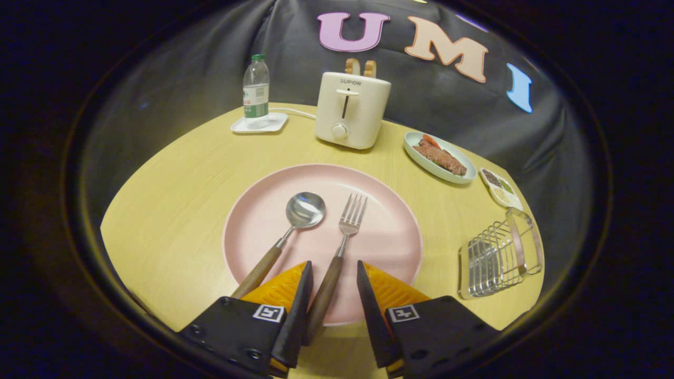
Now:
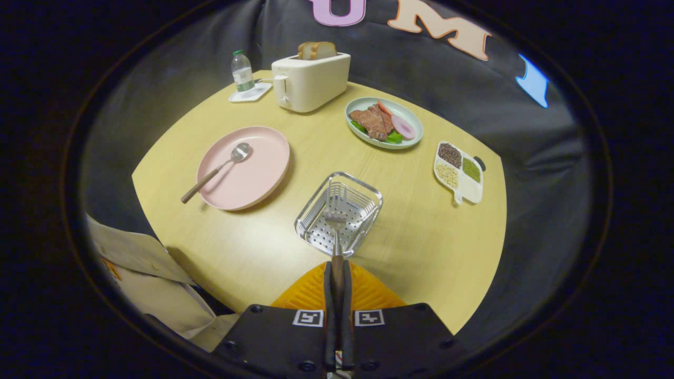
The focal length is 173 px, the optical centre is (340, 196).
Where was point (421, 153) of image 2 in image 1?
[477, 182]
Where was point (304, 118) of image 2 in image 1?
[362, 157]
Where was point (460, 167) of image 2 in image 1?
[501, 187]
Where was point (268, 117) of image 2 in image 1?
[312, 154]
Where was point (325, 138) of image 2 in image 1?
[406, 179]
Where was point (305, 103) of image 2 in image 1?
[369, 135]
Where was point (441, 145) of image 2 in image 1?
[483, 171]
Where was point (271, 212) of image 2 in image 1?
hidden
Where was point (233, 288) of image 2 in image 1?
out of view
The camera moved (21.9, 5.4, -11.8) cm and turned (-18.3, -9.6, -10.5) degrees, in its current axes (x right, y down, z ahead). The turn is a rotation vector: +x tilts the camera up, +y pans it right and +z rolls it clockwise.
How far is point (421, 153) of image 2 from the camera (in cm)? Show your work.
In image 1: (477, 182)
Lens distortion: too large to triangulate
Depth ≈ 38.2 cm
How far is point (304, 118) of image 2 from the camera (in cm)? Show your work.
In image 1: (362, 157)
Lens distortion: too large to triangulate
Depth ≈ 40.1 cm
